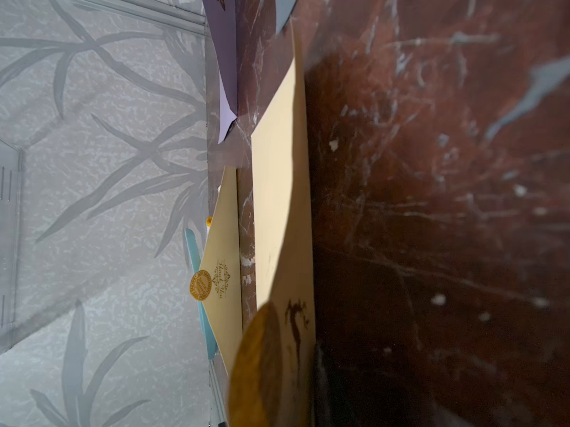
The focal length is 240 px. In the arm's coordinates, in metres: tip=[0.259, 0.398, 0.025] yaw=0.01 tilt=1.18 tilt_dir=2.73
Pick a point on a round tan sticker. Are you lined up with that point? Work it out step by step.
Round tan sticker: at (201, 282)
Going straight down, the gripper lands at: (335, 342)
Error right in the image ≈ -0.143 m
Error up in the image ≈ -0.015 m (measured in the arm's xy plane; from this camera angle, the point appears above the landing spot)
Image right, in the arm's axes = (cos(yaw), sin(yaw)) = (cos(0.01), sin(0.01)) = (1.000, 0.010)
Image up, in the arm's axes = (-sin(yaw), cos(yaw)) = (-0.010, 1.000)
Move = error right × image right + error up × image up = -0.143 × (1.000, 0.010) + (-0.015) × (-0.010, 1.000) = (-0.143, -0.016) m
Goal = tip + move = (0.259, 0.398) + (-0.143, -0.016) = (0.116, 0.382) m
Distance to move = √((-0.143)² + (-0.016)²) = 0.144 m
Lined up (within 0.02 m)? 0.144 ≥ 0.02, so no
